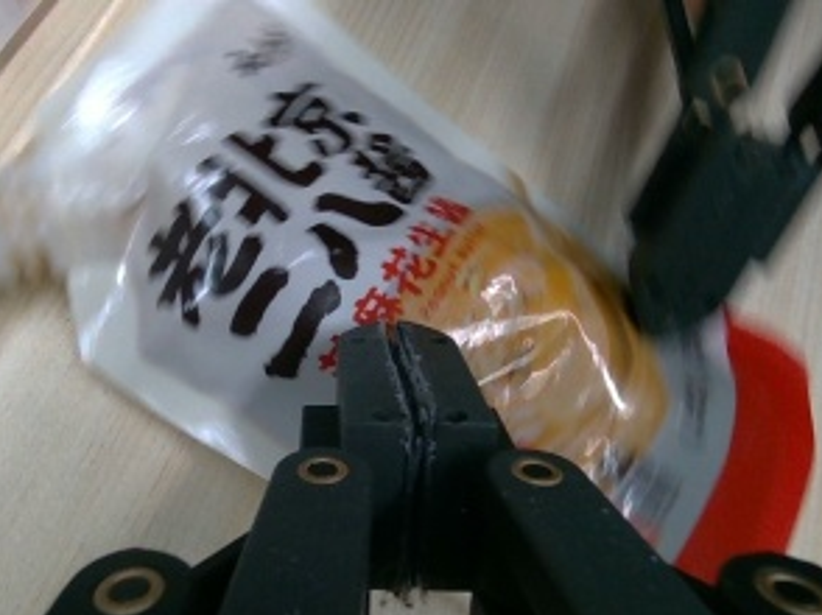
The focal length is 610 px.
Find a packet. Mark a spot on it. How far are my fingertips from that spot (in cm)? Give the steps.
Where the fingertips would meet: at (390, 375), depth: about 11.4 cm
Packet: at (261, 208), depth: about 10.6 cm
Forward = object depth - fingertip depth = 10.6 - 11.4 = -0.8 cm
Right of the fingertips: about -2.3 cm
Down from the fingertips: about -3.0 cm
Total distance = sqrt(forward^2 + right^2 + down^2) = sqrt((-0.8)^2 + (-2.3)^2 + (-3.0)^2) = 3.9 cm
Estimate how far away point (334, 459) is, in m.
0.070
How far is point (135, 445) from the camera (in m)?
0.112
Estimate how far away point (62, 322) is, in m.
0.116
